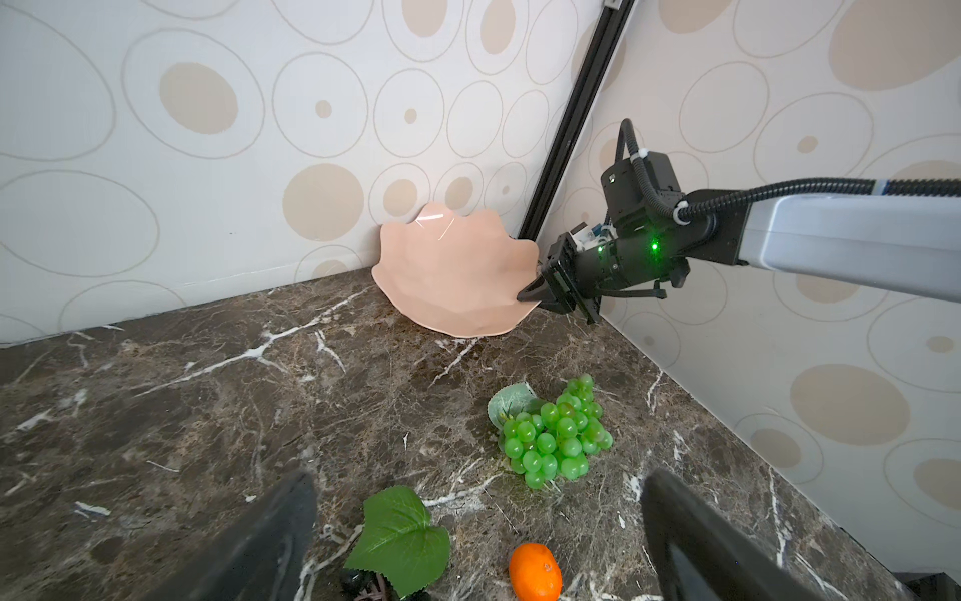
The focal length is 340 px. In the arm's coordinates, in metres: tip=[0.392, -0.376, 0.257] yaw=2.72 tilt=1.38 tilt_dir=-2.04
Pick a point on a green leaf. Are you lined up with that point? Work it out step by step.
Green leaf: pixel (402, 547)
Where the gripper would land if it went straight down: below the picture
Gap right in the picture ≈ -0.001 m
Gap up in the picture ≈ 0.049 m
Picture right, in the arm's axes = (cos(yaw), sin(yaw)) = (cos(2.72), sin(2.72)) = (-0.912, 0.409)
Picture up, in the arm's axes = (-sin(yaw), cos(yaw)) = (-0.409, -0.912)
Move = gap right · picture right + gap up · picture up = -0.001 · (-0.912, 0.409) + 0.049 · (-0.409, -0.912) = (-0.019, -0.045) m
Target = tip + move = (0.392, -0.376) + (-0.019, -0.045) = (0.373, -0.421) m
Distance to move = √((-0.019)² + (-0.045)²) = 0.049 m
Lined up (within 0.02 m)? 0.049 ≥ 0.02, so no
